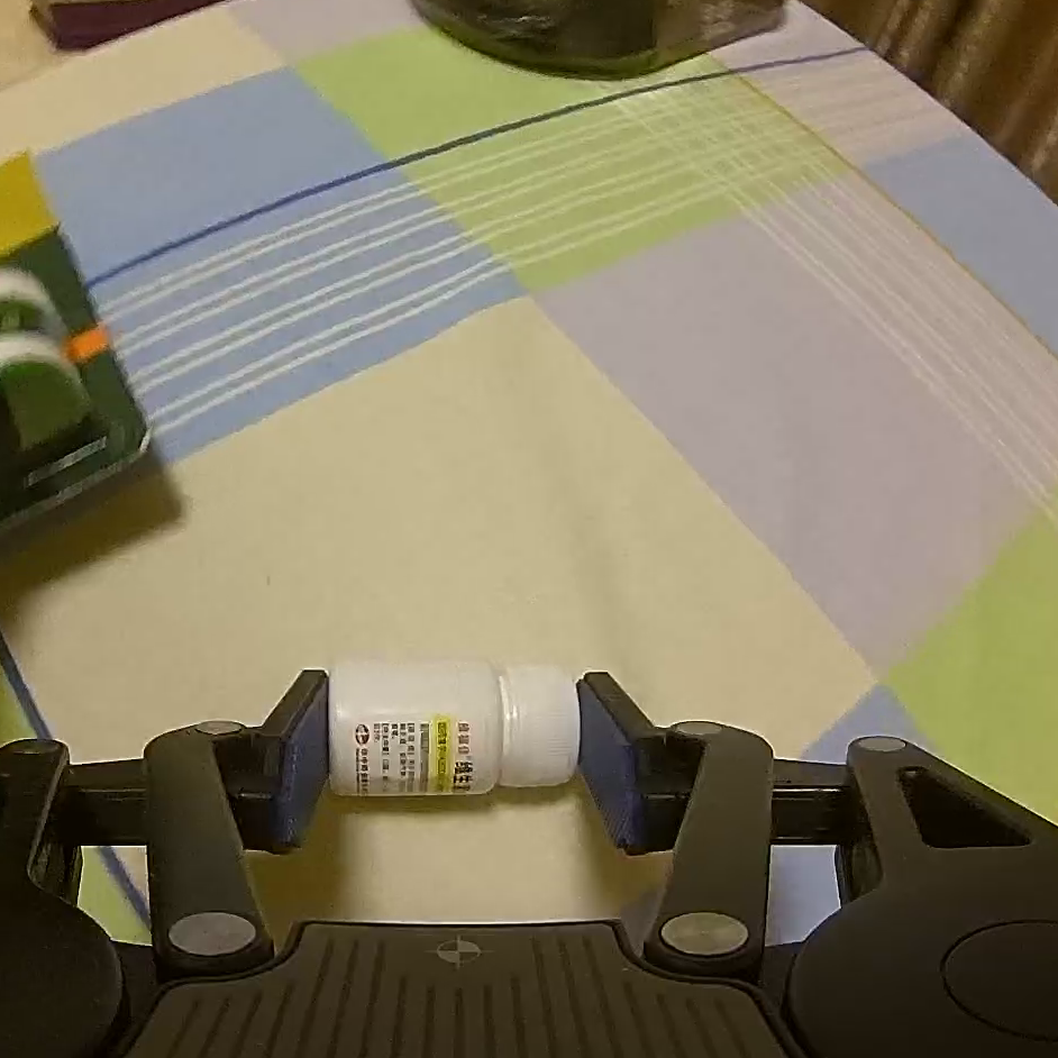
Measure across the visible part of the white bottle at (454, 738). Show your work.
Physical size ≈ 2.3 cm
Edge pixels: (454, 662), (455, 796)
Size in pixels = √((455 − 454)² + (796 − 662)²) = 134 px
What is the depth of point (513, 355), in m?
0.217
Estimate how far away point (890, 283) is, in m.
0.255
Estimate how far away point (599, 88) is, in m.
0.292
